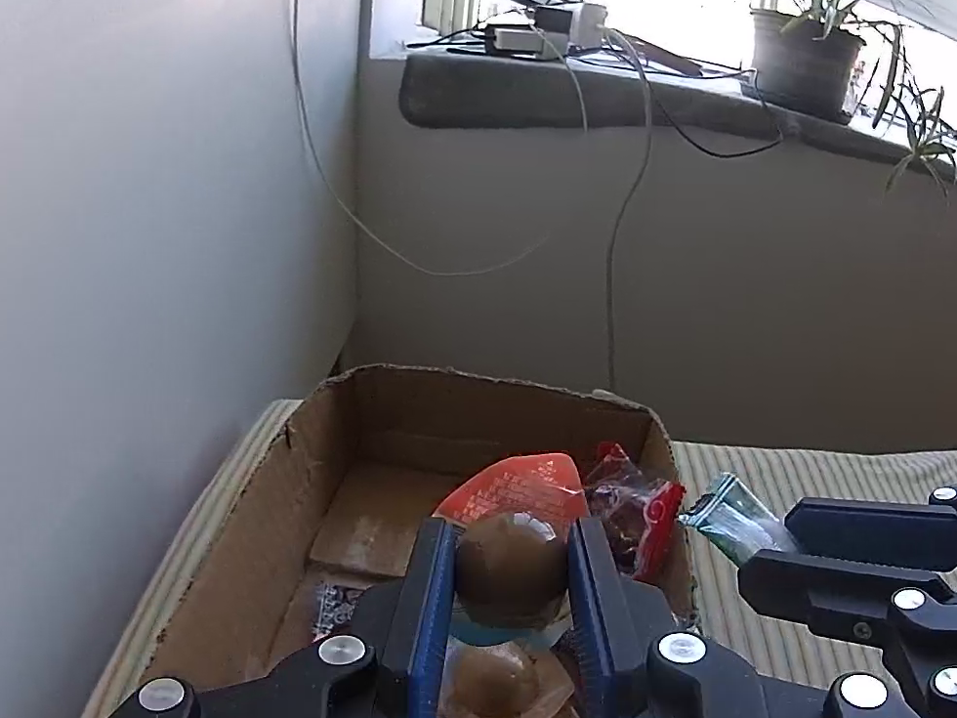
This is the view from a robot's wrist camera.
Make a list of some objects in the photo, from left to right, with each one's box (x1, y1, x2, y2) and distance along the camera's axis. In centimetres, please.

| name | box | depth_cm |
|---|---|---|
| orange plastic package | [435, 452, 587, 535] | 13.2 |
| white power adapter | [532, 2, 607, 56] | 60.5 |
| red snack package | [583, 443, 685, 581] | 23.0 |

